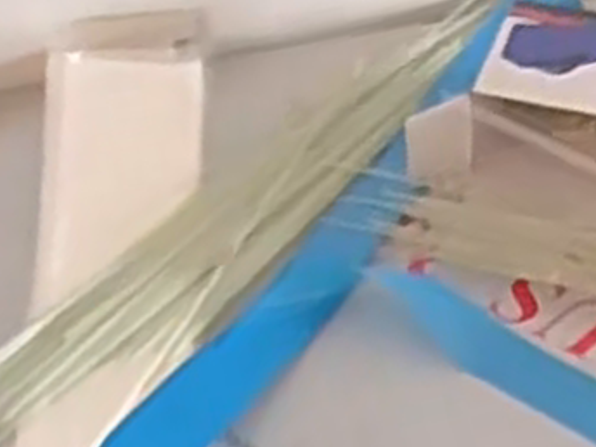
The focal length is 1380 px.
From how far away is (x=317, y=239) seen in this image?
87.7 centimetres

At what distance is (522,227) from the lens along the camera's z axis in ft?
2.870

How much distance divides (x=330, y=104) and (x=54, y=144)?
0.618 ft

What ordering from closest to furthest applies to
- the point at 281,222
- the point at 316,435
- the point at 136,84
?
the point at 316,435, the point at 281,222, the point at 136,84

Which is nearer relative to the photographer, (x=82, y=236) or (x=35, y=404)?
(x=35, y=404)

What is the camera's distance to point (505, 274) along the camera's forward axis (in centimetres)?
85.9

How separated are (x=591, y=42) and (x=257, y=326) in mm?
284

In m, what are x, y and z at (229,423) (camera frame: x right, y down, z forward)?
(-0.039, 0.114, 0.793)

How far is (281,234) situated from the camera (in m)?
0.879

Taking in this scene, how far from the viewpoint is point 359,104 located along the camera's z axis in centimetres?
95.6

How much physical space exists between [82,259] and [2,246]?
8.0 centimetres

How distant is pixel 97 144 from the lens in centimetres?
94.3

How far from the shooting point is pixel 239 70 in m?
1.023

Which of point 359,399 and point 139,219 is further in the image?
point 139,219

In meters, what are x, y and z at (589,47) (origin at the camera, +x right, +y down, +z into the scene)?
(0.188, -0.114, 0.877)

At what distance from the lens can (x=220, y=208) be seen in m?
0.898

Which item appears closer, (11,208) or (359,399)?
(359,399)

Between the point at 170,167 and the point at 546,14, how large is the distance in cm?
27.0

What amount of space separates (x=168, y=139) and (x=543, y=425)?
333 millimetres

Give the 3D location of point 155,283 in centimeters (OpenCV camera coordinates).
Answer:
(-8.7, 3.7, 85.5)

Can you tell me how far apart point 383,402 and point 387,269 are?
92 millimetres

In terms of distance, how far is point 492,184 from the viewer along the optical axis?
895 mm

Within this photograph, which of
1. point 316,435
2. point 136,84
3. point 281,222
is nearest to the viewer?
point 316,435
